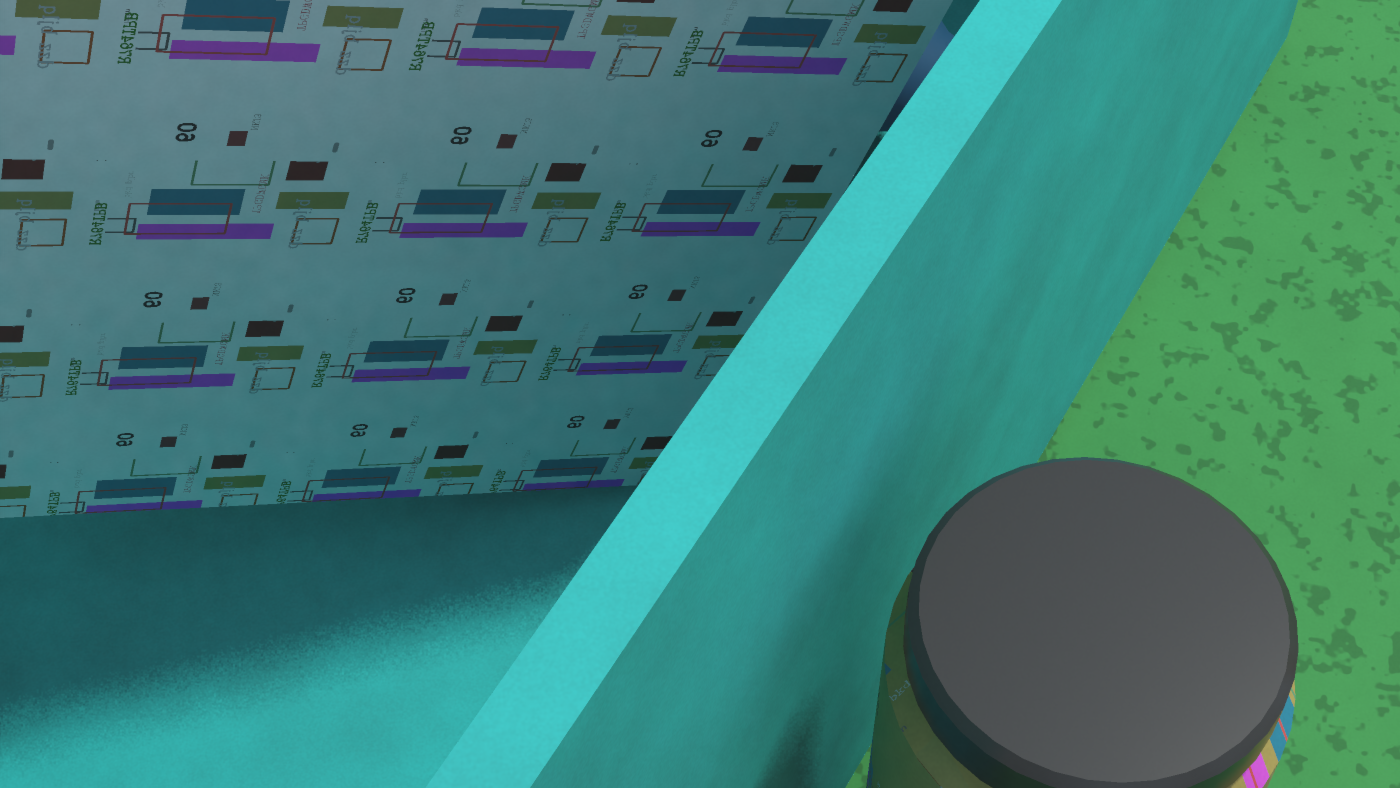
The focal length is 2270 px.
In this picture, how far from the camera is the surface at (x=1024, y=460)? 23.8 inches.
Let me know how far beyond the surface at (x=108, y=349) the surface at (x=1286, y=53) sits along the viewing direction. 8.4 inches.
34 inches — is the surface at (x=157, y=60) closer than that to the camera? Return a boolean. True
Does the surface at (x=724, y=750) appear deeper in the image than the surface at (x=417, y=661)? Return a boolean. False
